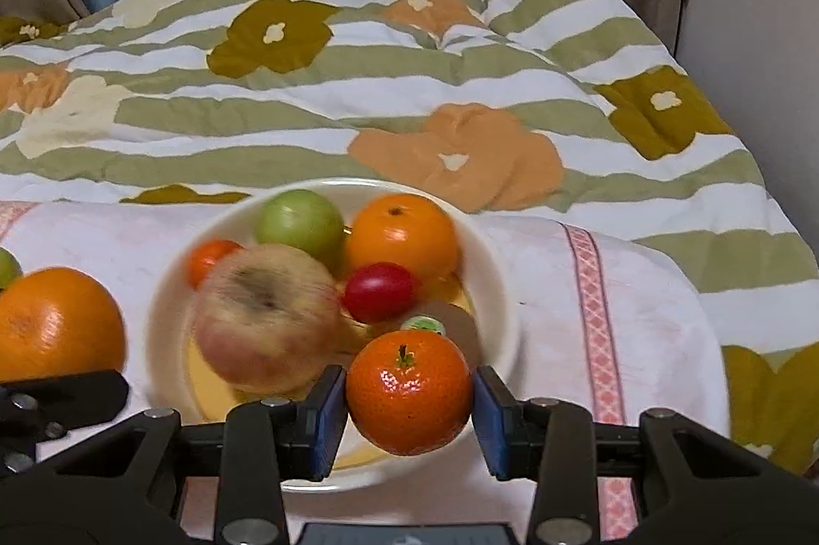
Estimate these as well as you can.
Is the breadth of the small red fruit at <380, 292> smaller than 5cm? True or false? true
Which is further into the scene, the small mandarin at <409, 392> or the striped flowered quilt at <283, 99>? striped flowered quilt
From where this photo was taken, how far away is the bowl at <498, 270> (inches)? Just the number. 11.2
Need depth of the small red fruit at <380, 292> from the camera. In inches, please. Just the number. 10.0
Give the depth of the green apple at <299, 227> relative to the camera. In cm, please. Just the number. 29.5
